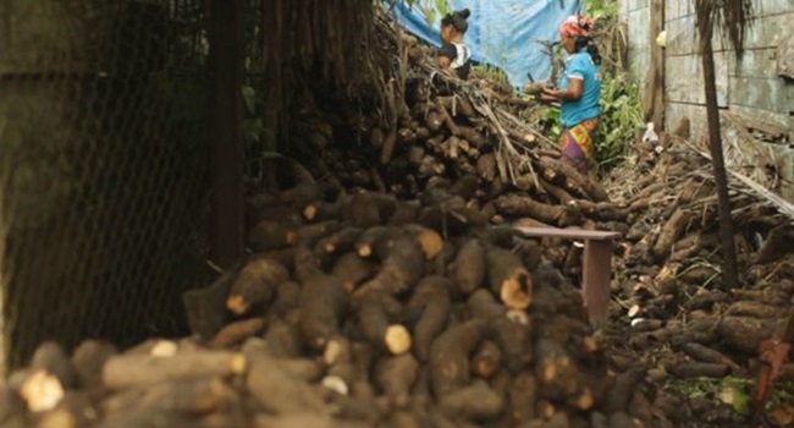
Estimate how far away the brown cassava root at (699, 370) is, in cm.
555.1
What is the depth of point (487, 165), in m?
7.961
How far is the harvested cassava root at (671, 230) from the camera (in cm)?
813.3
